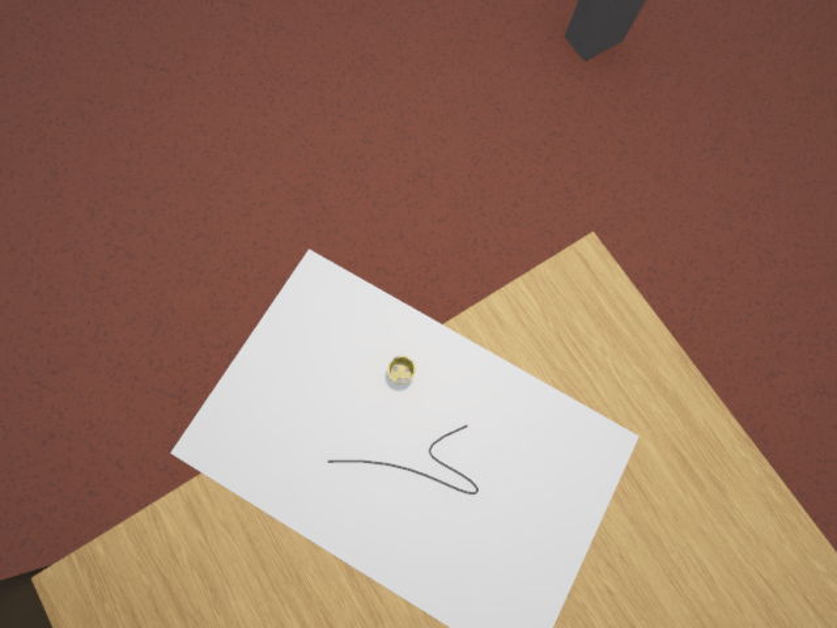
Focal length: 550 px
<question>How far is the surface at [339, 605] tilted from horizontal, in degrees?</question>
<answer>0</answer>
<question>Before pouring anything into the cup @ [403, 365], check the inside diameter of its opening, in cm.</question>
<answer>4.0</answer>
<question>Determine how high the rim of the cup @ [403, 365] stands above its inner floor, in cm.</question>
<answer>3.9</answer>
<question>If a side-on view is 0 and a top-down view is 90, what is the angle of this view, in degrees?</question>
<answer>75</answer>
